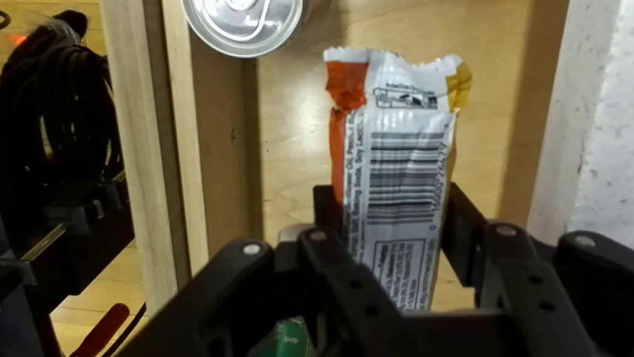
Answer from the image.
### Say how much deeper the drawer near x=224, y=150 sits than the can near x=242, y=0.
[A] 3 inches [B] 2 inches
A

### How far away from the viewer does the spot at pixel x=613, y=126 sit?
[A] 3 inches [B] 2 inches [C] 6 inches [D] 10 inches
C

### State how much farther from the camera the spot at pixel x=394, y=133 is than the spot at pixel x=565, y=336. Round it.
2 inches

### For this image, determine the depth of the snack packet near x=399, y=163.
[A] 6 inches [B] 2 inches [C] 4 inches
A

